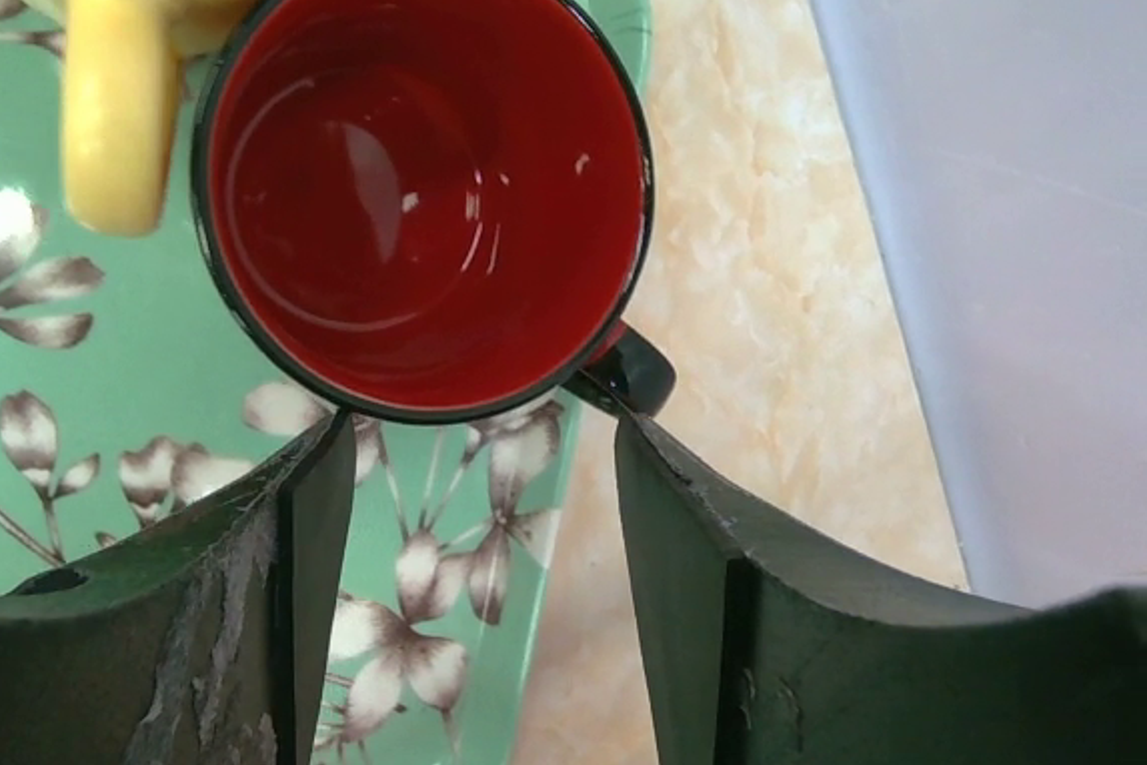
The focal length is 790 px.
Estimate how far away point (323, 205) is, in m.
0.203
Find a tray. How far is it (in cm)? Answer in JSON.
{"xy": [69, 385], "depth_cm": 20.0}
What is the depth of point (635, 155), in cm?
15.9
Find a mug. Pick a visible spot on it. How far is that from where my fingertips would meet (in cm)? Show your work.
Where the fingertips would meet: pixel (486, 433), depth ~ 14.9 cm
Mug: pixel (423, 161), depth ~ 20.5 cm
Forward = object depth - fingertip depth = 20.5 - 14.9 = 5.6 cm
Right of the fingertips ~ -1.8 cm
Down from the fingertips ~ -6.3 cm
Total distance = sqrt(forward**2 + right**2 + down**2) = sqrt(5.6**2 + (-1.8)**2 + (-6.3)**2) = 8.6 cm
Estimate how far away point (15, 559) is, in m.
0.200
